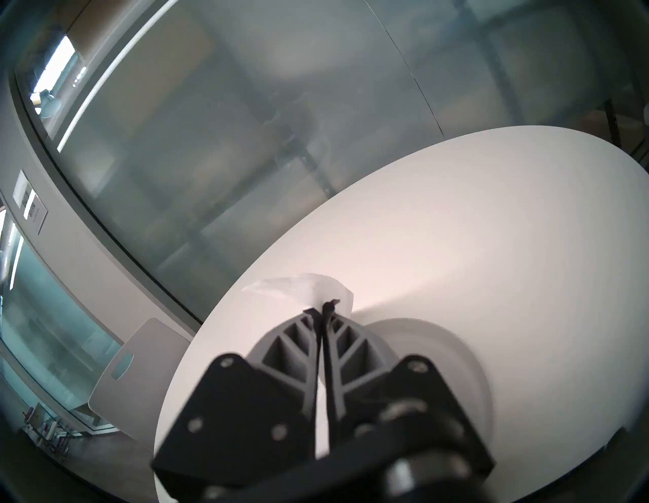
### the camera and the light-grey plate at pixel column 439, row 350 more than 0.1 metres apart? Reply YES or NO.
YES

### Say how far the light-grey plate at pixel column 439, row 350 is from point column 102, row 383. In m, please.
Best guess: 1.031 metres.

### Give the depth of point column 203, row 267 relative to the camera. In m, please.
Depth: 1.095 metres.

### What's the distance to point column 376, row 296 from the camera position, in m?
That's 0.316 metres.

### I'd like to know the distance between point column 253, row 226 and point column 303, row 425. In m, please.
Roughly 0.995 metres in a straight line.

